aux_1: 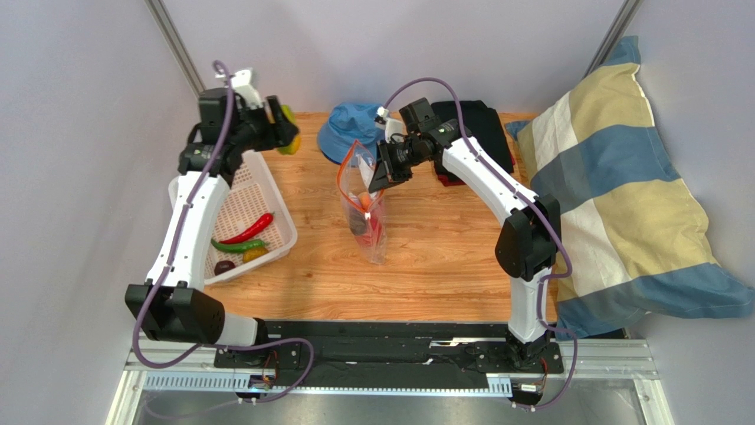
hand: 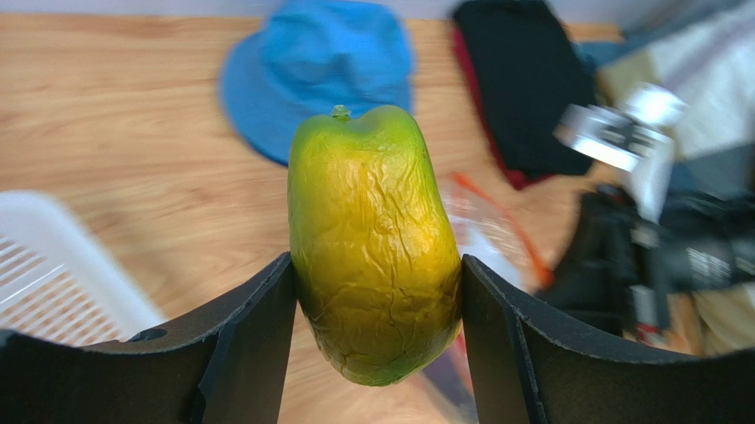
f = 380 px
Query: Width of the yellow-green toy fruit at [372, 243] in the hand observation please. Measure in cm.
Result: 5.5 centimeters
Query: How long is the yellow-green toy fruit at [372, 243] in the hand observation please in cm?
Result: 9.8 centimeters
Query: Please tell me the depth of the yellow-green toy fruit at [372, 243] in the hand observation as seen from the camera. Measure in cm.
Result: 12.1 centimeters
